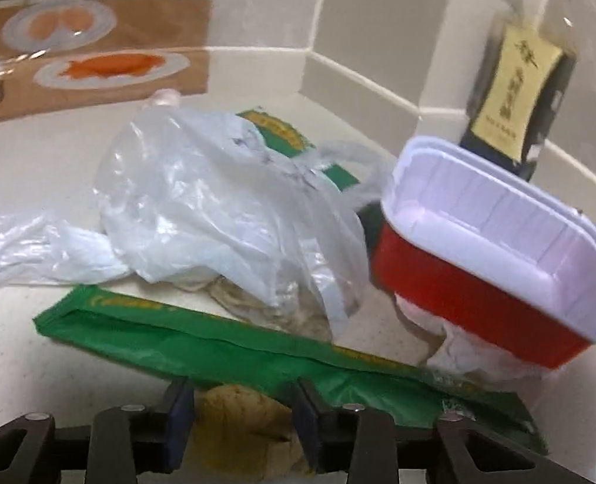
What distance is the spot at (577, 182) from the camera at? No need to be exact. 45 cm
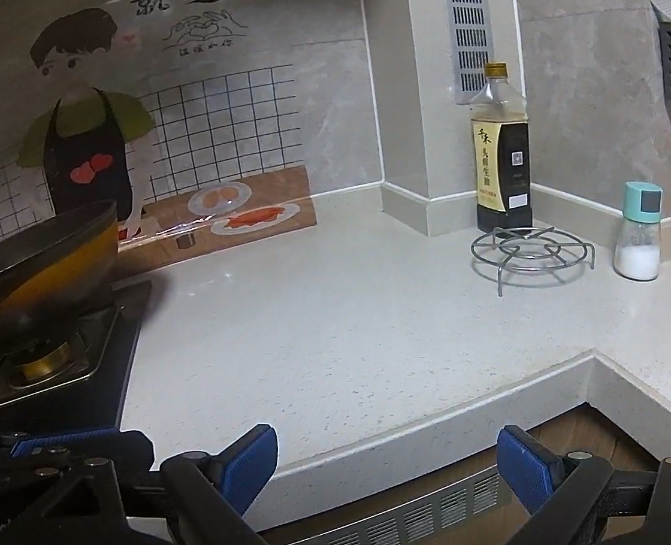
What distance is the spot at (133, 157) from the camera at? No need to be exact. 72 cm
